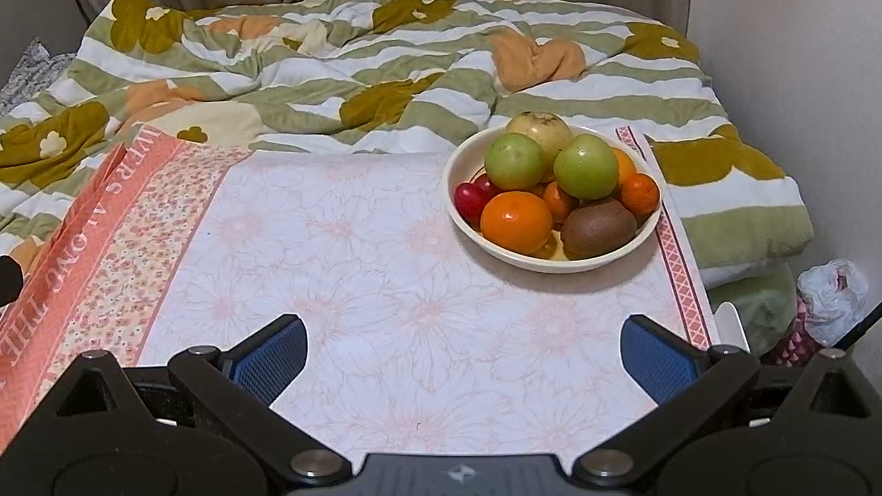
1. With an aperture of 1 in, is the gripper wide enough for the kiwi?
no
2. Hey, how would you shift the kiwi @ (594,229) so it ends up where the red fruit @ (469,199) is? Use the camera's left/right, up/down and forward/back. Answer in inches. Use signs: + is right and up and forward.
(-4.0, 1.0, 1.3)
